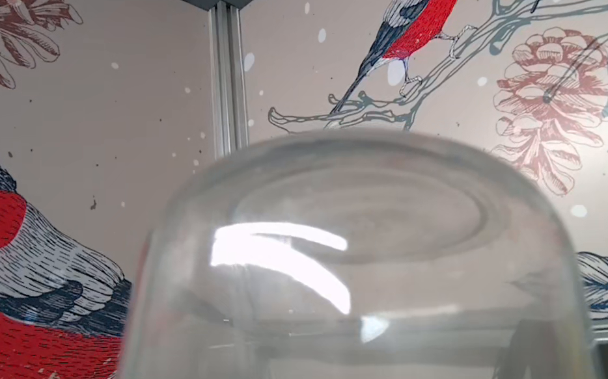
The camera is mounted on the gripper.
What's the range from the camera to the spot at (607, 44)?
35.3 cm
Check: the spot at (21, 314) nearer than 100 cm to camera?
yes
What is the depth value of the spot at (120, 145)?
60.6 cm
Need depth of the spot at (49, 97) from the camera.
56.8 cm
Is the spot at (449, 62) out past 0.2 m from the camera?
yes
